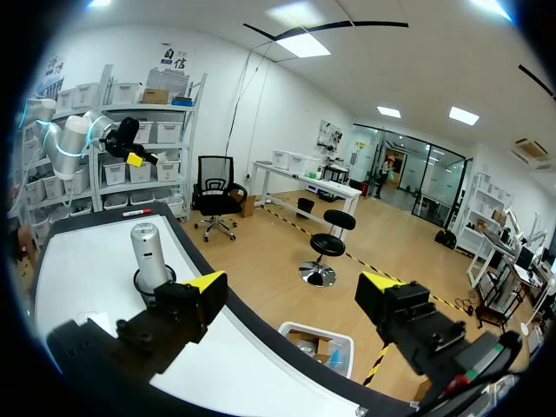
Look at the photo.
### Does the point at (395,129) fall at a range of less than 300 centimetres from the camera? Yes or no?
No

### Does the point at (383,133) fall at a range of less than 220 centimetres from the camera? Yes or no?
No

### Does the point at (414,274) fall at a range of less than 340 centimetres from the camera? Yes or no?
Yes

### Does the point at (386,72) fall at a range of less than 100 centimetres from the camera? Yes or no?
No

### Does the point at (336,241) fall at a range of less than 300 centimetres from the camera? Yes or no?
Yes

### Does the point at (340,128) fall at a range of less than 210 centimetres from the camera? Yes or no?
No

